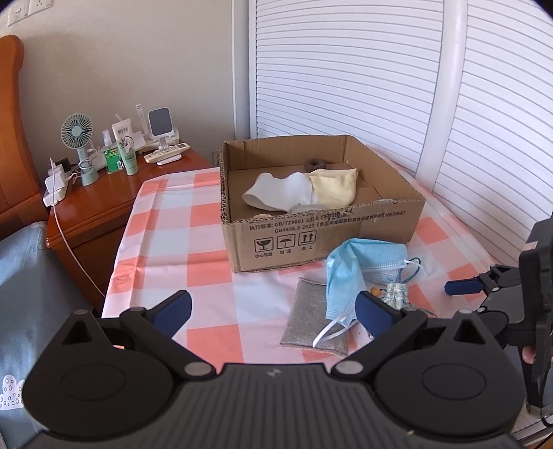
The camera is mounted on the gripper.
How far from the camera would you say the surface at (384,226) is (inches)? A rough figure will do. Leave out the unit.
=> 12
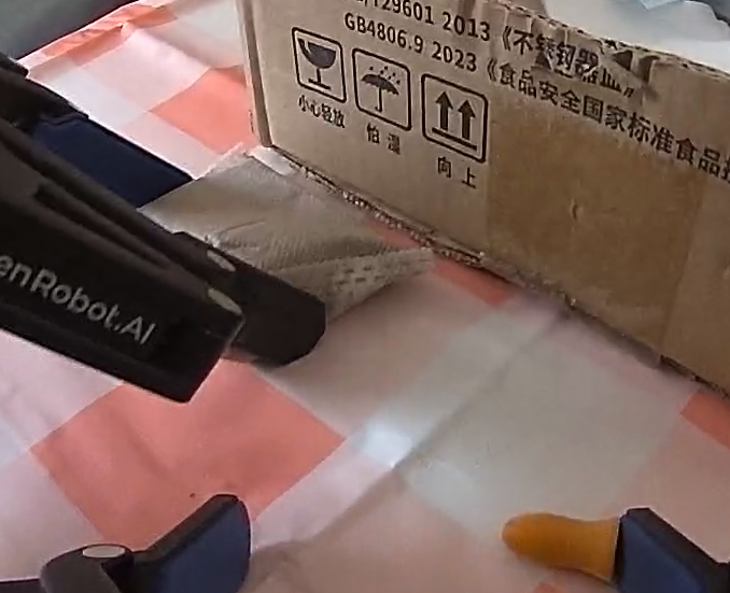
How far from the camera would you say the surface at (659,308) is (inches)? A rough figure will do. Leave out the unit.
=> 7
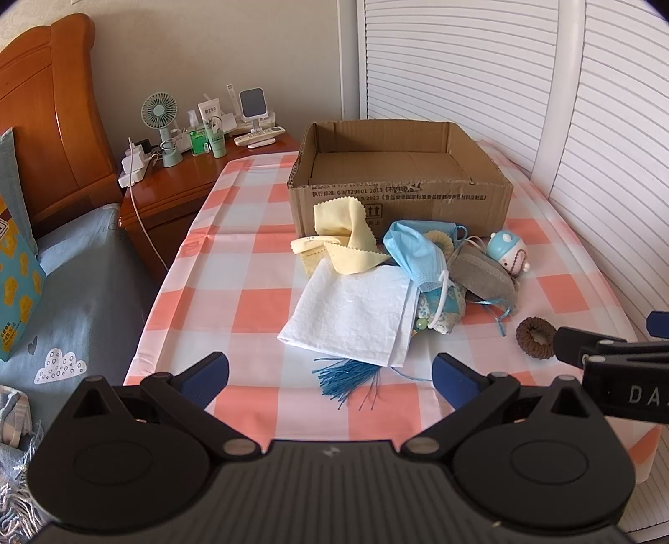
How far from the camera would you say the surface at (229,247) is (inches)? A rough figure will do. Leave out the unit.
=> 15
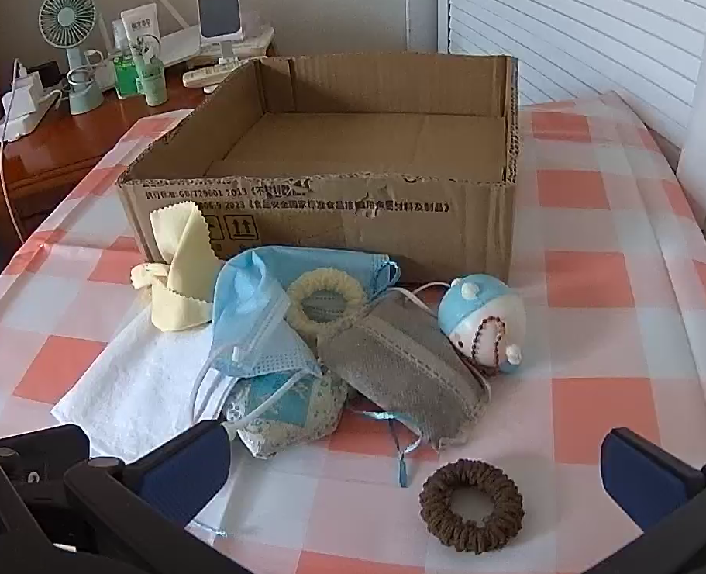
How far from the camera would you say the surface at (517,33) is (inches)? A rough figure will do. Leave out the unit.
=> 30
